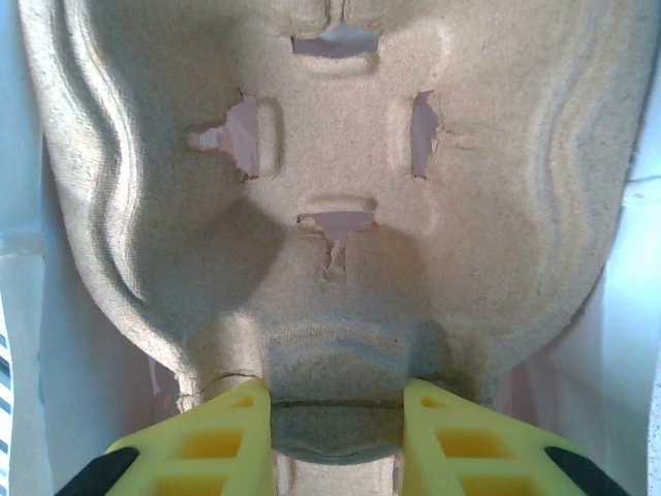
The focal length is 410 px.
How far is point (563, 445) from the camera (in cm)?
6.2
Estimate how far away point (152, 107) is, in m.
0.076
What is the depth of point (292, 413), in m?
0.085
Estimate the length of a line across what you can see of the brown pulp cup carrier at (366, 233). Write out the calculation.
True size ≈ 10.2 cm
Endpoints: (67, 233), (614, 233)
Size in the image = 614 - 67 = 547 px
